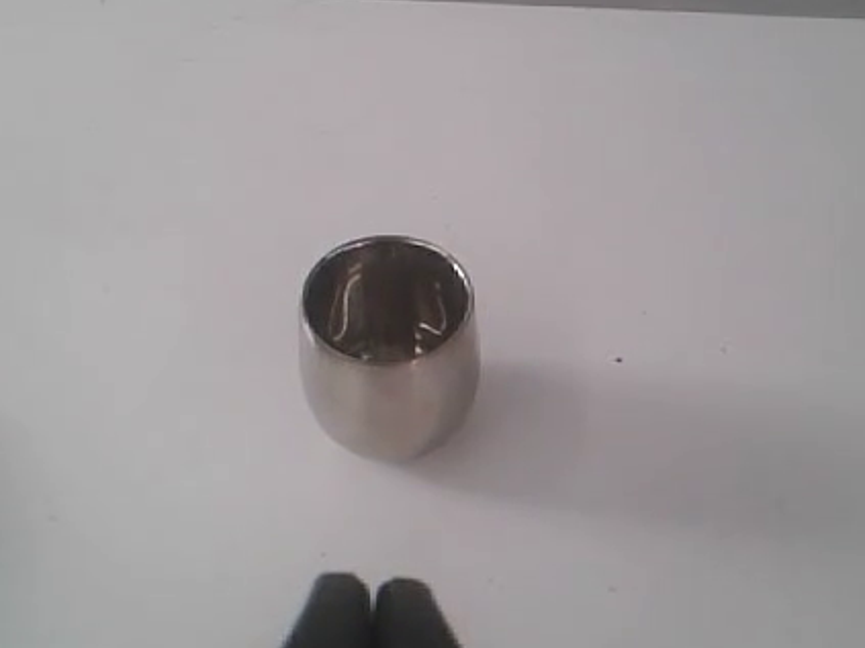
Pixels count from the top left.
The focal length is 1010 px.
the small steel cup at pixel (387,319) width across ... 7.0 cm
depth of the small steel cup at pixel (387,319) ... 44.3 cm
